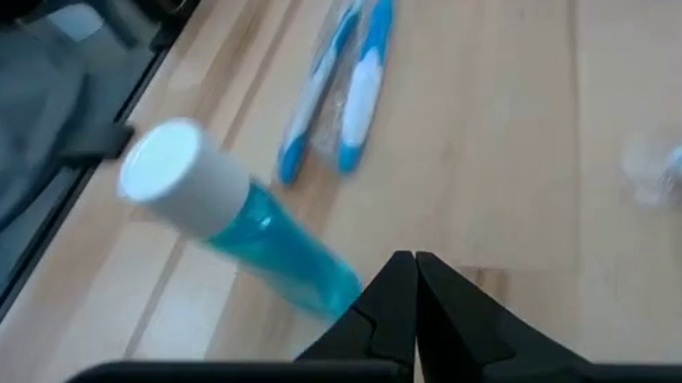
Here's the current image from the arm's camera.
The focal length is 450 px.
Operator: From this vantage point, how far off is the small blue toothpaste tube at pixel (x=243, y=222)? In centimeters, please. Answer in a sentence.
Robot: The small blue toothpaste tube at pixel (x=243, y=222) has a depth from the camera of 11.1 centimeters.
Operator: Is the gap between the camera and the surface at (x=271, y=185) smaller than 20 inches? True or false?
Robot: True
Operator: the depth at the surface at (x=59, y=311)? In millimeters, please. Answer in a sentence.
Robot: Measured from the camera, the surface at (x=59, y=311) is 233 millimeters away.
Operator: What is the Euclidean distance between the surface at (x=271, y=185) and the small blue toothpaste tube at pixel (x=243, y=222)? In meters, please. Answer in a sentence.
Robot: The estimated distance from the small blue toothpaste tube at pixel (x=243, y=222) to the surface at (x=271, y=185) is 0.106 meters.
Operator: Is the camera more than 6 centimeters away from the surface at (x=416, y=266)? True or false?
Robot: True
